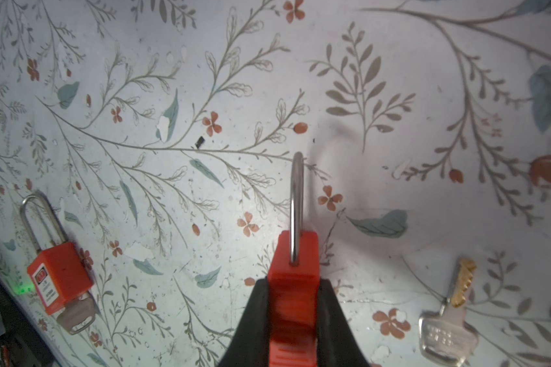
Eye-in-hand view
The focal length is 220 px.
[request] Rebuilding this photo as paper cutout layers, should the red padlock located at <57, 273> be placed in front of the key located at <448, 338>?
[reply] No.
[request] Suppose the red padlock located at <57, 273> gets towed away from the key located at <448, 338>. Which side of the red padlock located at <57, 273> is at the back, right or left?
[reply] Right.
[request] A rangefinder aimed at the key located at <448, 338> accidentally measured the red padlock located at <57, 273> instead. Is the resulting reading for the key located at <448, 338> too high or too low?
[reply] Too high.
[request] Pushing the key located at <448, 338> from its right side in the image, would it travel toward the edge or the middle of the photo?
[reply] The middle.
